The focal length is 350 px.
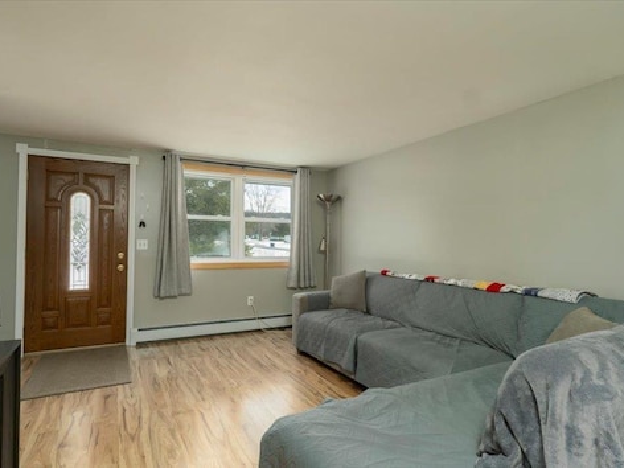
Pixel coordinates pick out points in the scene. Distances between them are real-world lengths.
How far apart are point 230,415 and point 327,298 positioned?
5.73ft

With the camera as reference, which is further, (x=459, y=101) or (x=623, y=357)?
(x=459, y=101)

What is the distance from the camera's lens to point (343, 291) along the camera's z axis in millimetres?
3782

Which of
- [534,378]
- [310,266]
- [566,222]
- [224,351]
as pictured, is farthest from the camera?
[310,266]

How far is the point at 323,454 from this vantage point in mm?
1192

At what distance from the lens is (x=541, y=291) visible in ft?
7.78

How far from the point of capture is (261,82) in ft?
7.53

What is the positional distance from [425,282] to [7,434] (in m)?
2.92

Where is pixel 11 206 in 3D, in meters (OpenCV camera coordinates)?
(-2.96, -0.27, 3.50)

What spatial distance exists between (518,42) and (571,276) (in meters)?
1.58

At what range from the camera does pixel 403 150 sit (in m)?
3.83

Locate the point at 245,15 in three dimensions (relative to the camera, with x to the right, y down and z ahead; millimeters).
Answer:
(-305, -1004, 1618)

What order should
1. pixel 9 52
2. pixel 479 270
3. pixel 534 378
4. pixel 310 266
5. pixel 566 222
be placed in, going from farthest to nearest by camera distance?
pixel 310 266 > pixel 479 270 > pixel 566 222 > pixel 9 52 > pixel 534 378

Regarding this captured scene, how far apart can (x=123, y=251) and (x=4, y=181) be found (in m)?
1.25

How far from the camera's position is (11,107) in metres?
2.80

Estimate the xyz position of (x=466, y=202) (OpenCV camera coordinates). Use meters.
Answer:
(1.38, -0.28, 3.14)

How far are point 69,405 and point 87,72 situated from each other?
2.31 m

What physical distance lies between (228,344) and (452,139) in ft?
10.6

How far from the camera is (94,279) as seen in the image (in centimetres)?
385

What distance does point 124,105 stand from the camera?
2708 mm

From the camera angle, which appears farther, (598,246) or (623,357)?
(598,246)

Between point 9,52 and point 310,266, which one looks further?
point 310,266

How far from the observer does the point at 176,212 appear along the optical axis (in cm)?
409
